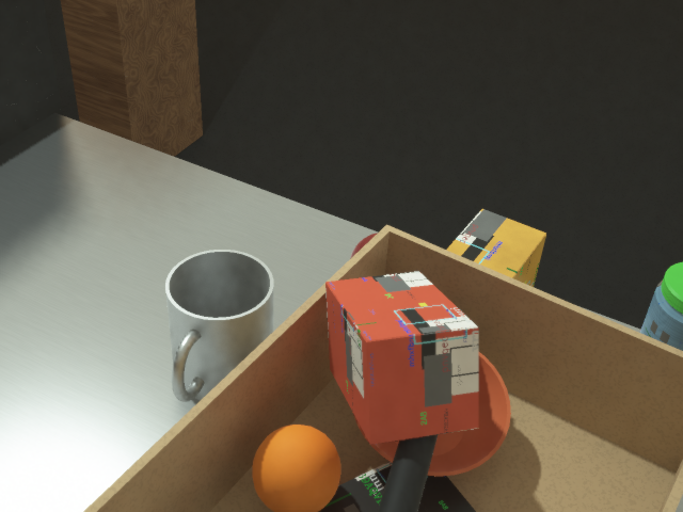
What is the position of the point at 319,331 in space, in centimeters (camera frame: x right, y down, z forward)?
(-1.8, 6.1, 71.9)

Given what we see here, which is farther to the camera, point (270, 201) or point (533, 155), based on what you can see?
point (533, 155)

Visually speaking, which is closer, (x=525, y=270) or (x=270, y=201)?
(x=525, y=270)

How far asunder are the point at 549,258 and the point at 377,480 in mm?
1523

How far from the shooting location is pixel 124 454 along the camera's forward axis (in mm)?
715

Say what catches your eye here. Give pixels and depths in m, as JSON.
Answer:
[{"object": "mug", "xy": [216, 297], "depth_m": 0.797}, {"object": "box", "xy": [402, 356], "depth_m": 0.579}]

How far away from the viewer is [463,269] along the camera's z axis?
74.0cm

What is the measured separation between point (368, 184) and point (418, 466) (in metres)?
1.783

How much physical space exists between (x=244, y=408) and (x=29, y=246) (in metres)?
0.378

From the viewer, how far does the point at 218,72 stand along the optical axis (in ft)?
9.087

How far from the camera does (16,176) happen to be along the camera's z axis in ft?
3.303

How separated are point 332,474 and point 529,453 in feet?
0.618

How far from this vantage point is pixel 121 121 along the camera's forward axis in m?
2.170

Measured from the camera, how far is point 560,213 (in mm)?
2273

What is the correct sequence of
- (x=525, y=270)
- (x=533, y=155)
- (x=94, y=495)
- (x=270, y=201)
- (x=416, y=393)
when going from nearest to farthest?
(x=416, y=393) < (x=94, y=495) < (x=525, y=270) < (x=270, y=201) < (x=533, y=155)

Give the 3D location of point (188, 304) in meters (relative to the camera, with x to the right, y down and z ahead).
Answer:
(-0.136, 0.043, 0.783)

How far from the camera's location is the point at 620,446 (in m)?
0.743

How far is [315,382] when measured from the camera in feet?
2.475
